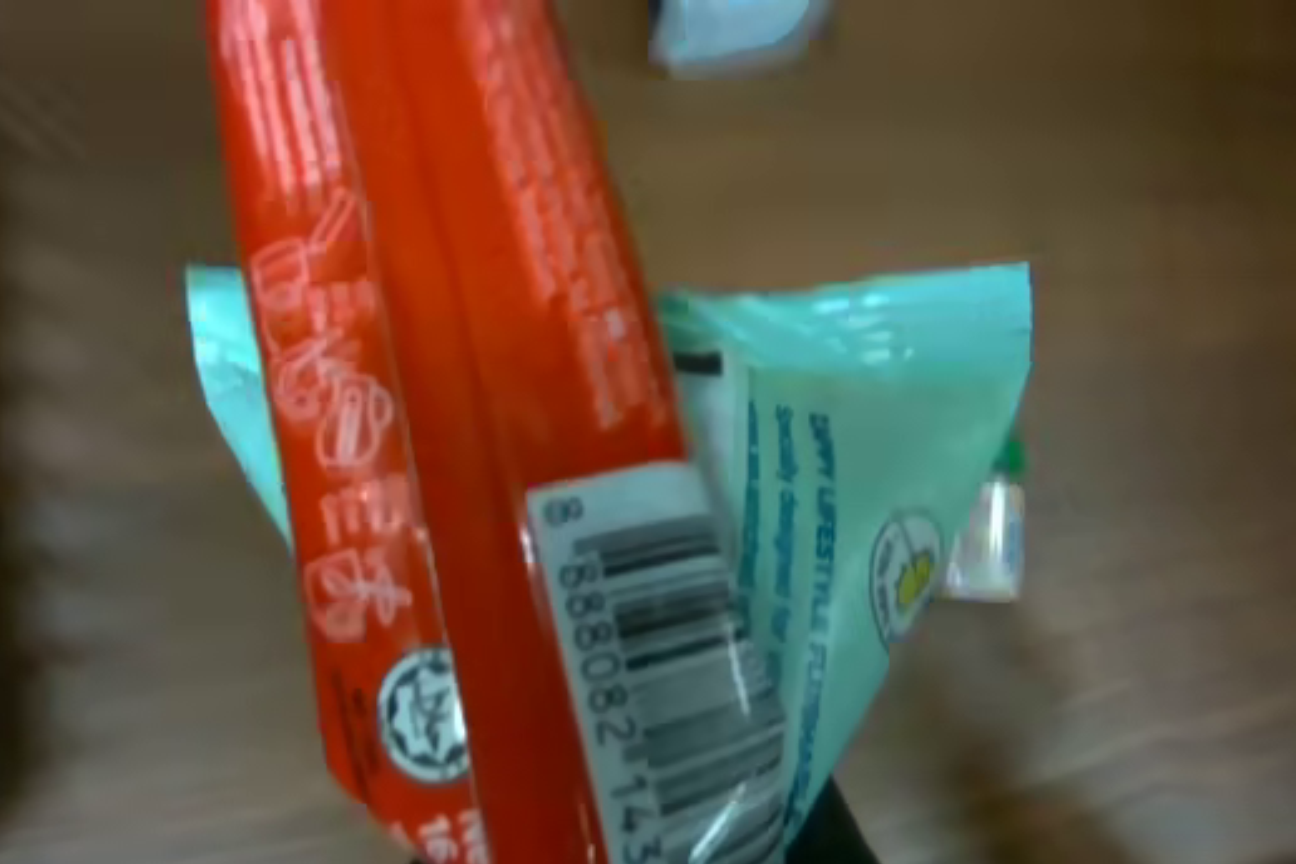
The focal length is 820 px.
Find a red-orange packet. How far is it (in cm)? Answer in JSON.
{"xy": [473, 400], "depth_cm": 6.3}
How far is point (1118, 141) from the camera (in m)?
0.533
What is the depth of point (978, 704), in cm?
45.3
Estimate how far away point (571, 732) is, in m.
0.057
